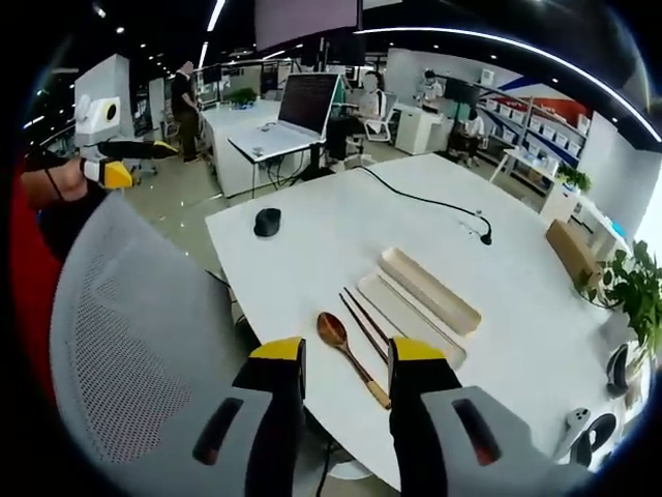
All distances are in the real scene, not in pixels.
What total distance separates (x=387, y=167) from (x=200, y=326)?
86.9 centimetres

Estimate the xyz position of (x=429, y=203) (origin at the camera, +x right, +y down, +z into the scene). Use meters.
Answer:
(0.290, -0.129, 0.682)

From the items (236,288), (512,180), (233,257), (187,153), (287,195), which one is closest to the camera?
(236,288)

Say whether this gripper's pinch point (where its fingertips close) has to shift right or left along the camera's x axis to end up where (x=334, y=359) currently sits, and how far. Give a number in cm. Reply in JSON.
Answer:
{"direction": "left", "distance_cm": 2.3}

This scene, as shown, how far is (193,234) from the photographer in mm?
1698

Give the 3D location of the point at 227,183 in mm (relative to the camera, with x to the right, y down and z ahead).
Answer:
(-1258, -636, 2090)

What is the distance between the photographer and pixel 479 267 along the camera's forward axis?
1.539 ft

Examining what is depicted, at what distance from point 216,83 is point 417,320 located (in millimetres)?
5107

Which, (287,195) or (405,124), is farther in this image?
(405,124)

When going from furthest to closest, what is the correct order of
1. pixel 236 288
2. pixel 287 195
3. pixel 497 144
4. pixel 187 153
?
pixel 497 144, pixel 187 153, pixel 287 195, pixel 236 288

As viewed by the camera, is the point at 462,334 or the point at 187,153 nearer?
the point at 462,334

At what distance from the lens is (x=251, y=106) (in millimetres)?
2641

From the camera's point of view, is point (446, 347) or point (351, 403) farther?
point (446, 347)

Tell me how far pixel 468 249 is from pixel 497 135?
6114 mm

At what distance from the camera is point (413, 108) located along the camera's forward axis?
3714mm

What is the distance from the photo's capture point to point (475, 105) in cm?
338.2

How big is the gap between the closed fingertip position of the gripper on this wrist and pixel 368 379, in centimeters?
20.6

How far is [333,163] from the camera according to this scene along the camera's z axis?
8.796 ft

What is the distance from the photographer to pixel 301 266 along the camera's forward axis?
1.433 ft

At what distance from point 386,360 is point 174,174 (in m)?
3.981

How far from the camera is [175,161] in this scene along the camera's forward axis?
320.0 cm

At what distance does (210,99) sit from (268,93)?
4.324 ft

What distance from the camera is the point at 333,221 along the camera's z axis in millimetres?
561

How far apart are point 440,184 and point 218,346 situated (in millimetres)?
899

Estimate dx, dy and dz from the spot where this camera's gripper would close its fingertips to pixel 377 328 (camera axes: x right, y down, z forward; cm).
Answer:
(4.6, 8.9, 21.4)

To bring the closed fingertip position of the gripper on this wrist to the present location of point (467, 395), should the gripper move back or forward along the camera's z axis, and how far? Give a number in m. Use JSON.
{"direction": "back", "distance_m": 0.075}

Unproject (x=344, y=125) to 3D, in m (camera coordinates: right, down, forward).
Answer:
(0.029, -1.442, 2.448)
